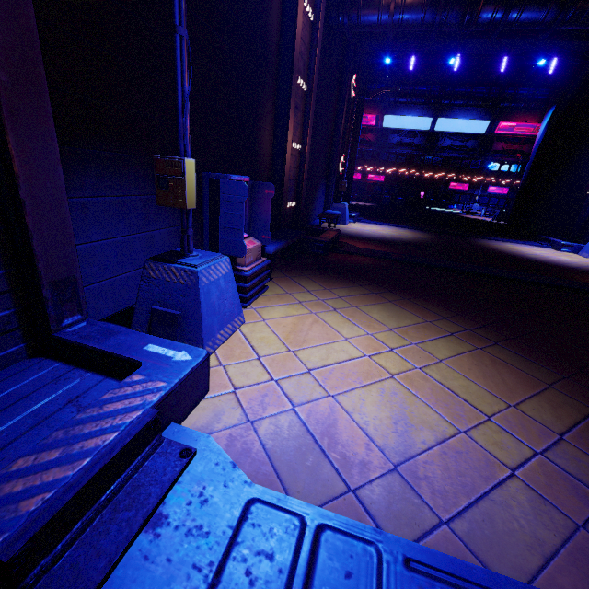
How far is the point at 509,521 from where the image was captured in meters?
2.03

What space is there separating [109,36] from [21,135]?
1.80 meters

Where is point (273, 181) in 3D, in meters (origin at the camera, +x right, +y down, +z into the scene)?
(-0.58, -3.17, 8.27)

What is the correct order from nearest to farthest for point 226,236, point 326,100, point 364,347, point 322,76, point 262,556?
point 262,556 < point 364,347 < point 226,236 < point 322,76 < point 326,100

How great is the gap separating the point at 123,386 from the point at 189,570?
1.27 metres

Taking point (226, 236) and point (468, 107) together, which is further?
point (468, 107)

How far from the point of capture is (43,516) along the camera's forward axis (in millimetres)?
1417

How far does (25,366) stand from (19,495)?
1.67m

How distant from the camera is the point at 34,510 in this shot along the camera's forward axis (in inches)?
55.9

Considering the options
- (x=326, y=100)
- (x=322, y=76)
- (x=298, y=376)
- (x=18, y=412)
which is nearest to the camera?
(x=18, y=412)

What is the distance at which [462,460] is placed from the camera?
2.46 metres

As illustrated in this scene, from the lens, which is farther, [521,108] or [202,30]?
[521,108]

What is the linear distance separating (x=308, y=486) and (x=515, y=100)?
36287mm

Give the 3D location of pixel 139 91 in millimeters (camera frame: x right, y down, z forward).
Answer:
(-1927, -2522, 3660)

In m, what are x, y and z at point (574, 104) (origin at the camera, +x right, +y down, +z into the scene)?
(18.63, -12.63, 19.58)

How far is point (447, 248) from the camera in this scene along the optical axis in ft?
39.0

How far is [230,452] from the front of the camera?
7.59ft

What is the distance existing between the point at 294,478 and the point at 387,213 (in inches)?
960

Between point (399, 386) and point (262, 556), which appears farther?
point (399, 386)

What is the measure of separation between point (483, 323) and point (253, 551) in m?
5.08

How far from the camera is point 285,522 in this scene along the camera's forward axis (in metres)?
1.82

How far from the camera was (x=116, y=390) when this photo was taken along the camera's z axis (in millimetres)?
2203

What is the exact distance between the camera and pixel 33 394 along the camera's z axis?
7.88 feet
